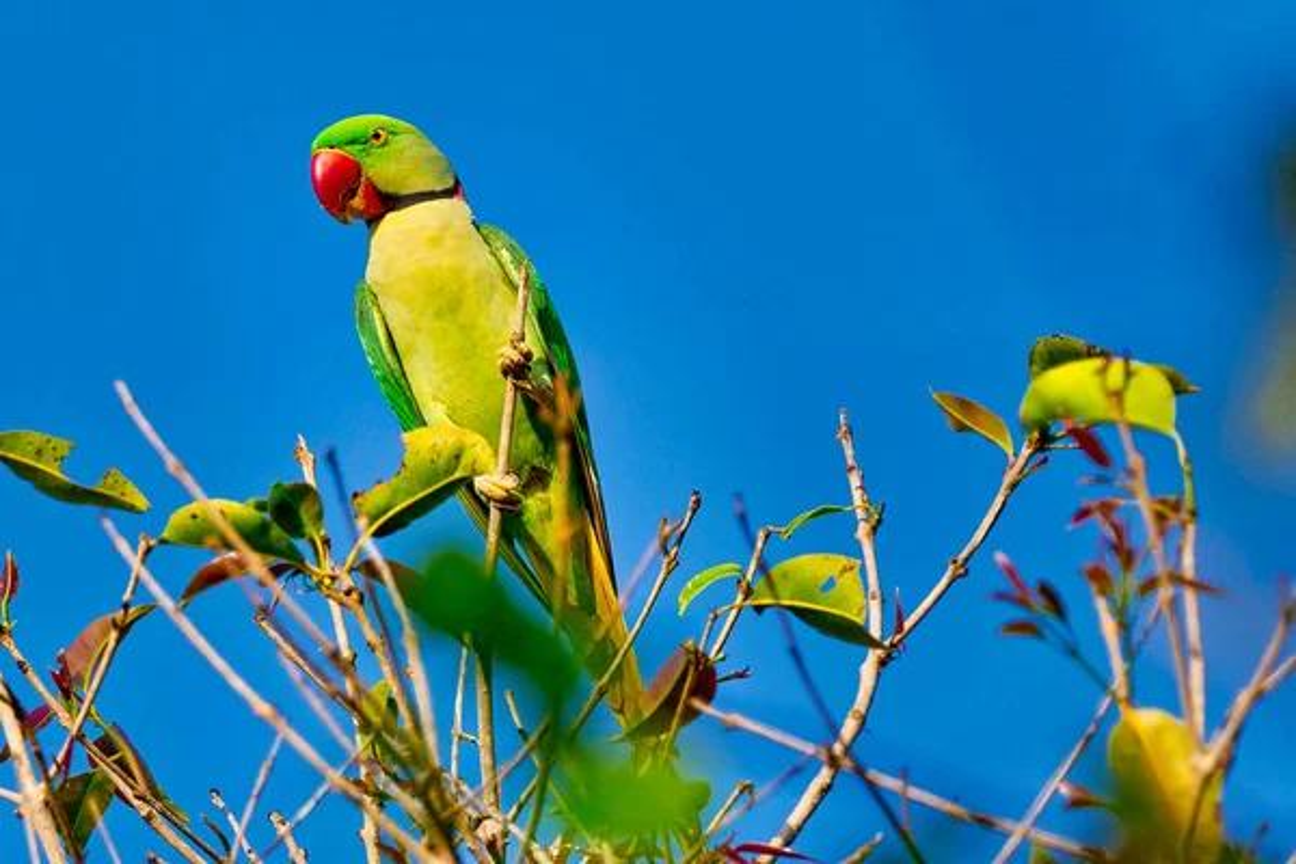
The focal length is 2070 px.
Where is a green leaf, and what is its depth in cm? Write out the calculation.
Position in the image: (1098, 394)
Edges: (1027, 394), (1173, 396)
Size in the image = √((1173 − 1027)² + (396 − 394)²) = 146 px
Physical size ≈ 7.0 cm
Depth = focal length × physical size ÷ size in the image = 2070 × 7.0 ÷ 146 = 99.2 cm
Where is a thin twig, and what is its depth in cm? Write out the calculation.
Position in the image: (495, 547)
Edges: (487, 802), (525, 262)
Size in the image = √((525 − 487)² + (802 − 262)²) = 541 px
Physical size ≈ 29.6 cm
Depth = focal length × physical size ÷ size in the image = 2070 × 29.6 ÷ 541 = 113.3 cm
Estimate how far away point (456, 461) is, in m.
1.16
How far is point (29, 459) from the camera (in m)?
1.16
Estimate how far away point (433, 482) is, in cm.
115.4
